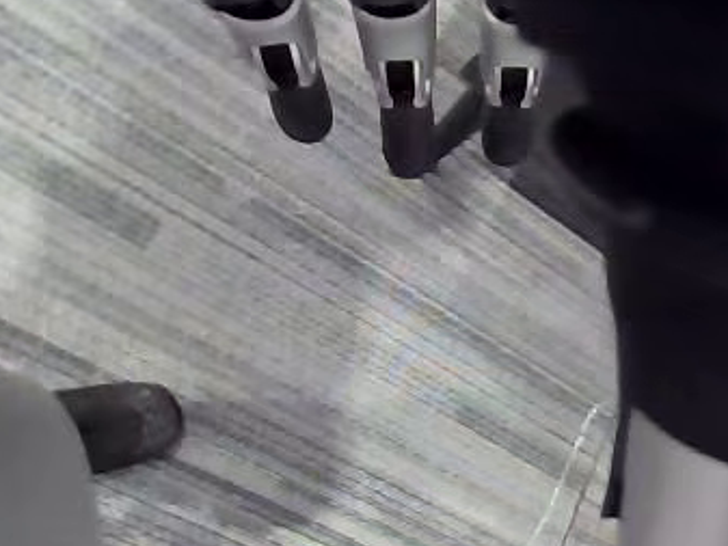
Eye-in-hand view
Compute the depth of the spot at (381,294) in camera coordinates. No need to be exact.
65 centimeters
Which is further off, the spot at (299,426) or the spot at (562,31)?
the spot at (299,426)
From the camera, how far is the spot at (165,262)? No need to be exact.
59 centimeters
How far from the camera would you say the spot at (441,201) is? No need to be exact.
67 centimeters
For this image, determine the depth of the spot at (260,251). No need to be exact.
61 centimeters
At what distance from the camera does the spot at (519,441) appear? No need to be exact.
69 centimeters
